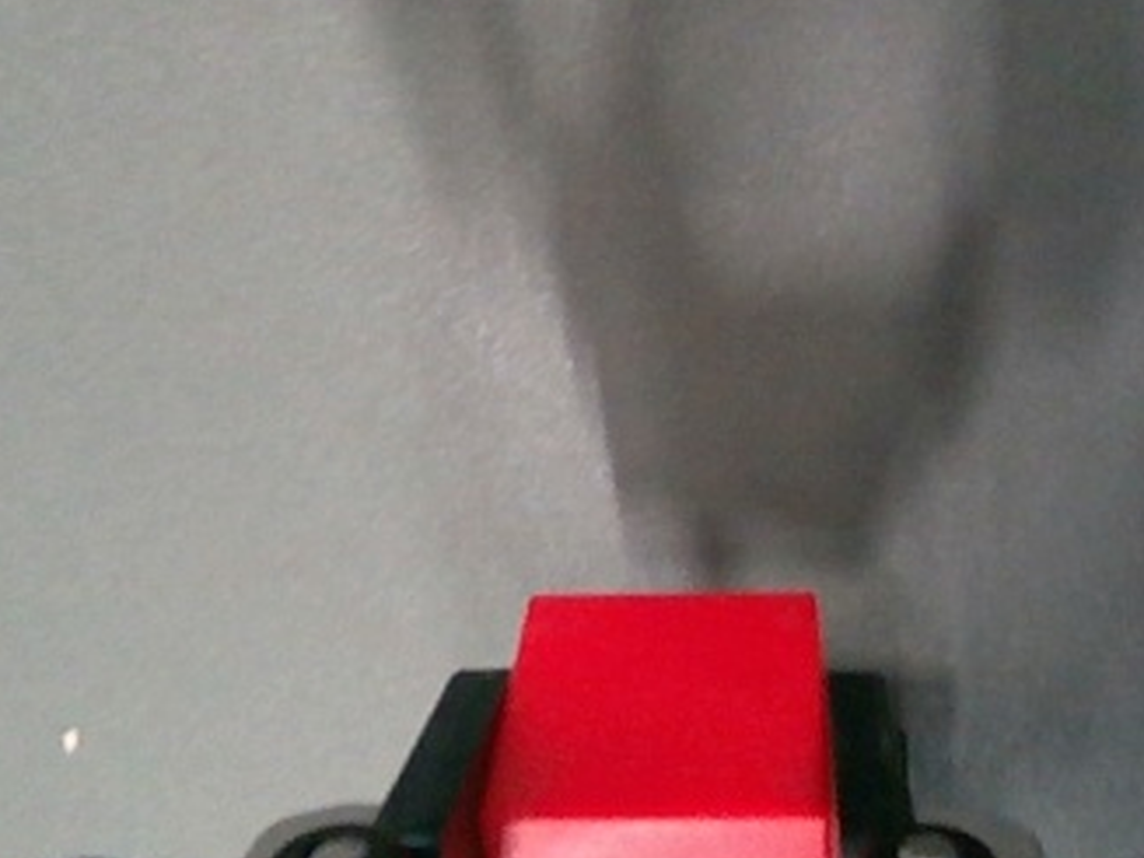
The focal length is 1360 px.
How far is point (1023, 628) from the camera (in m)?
0.20
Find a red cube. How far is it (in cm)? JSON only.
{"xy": [659, 796], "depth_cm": 12.5}
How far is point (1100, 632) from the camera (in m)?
0.20
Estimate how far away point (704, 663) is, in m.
0.14
